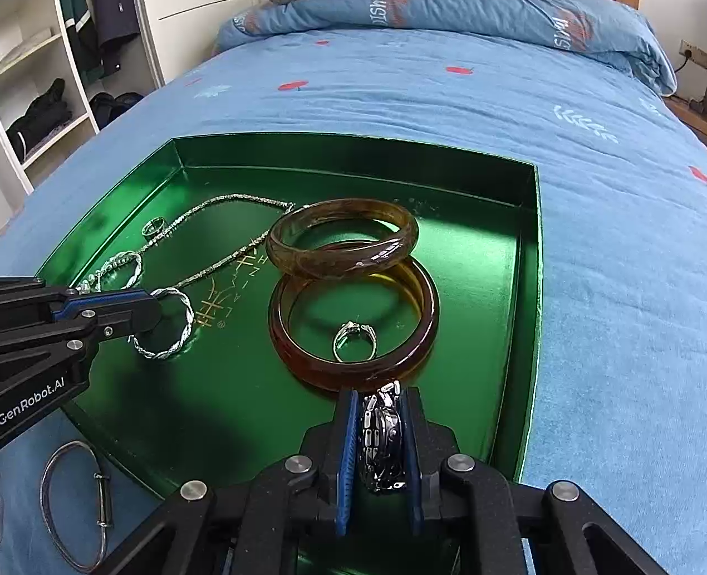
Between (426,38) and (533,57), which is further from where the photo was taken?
(426,38)

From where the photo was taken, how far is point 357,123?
30.8 cm

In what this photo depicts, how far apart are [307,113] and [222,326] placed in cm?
27.4

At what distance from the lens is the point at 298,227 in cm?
18.4

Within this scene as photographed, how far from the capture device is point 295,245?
0.603ft

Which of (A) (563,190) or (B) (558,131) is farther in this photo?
(B) (558,131)

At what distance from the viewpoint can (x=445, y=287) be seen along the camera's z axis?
164 mm

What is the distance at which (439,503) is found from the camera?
0.060 meters

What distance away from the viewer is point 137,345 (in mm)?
155

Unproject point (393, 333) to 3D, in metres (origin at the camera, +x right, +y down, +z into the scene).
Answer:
(0.017, 0.020, 0.147)

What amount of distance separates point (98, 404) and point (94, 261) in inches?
5.24

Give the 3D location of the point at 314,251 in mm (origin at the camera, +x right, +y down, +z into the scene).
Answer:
(-17, -16, 146)

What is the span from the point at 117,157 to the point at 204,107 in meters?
0.149

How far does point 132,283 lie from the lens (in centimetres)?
18.8

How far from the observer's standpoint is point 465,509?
5.8 cm

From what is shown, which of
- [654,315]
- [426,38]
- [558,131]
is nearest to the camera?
[654,315]

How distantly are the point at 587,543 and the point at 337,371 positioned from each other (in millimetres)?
102

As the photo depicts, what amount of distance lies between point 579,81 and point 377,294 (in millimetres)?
651

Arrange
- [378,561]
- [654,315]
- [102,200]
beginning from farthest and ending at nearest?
1. [102,200]
2. [654,315]
3. [378,561]

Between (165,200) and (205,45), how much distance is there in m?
1.491

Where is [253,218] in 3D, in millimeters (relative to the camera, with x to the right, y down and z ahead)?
(-65, -45, 215)

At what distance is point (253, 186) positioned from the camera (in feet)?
0.789

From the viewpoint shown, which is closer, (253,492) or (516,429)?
(253,492)
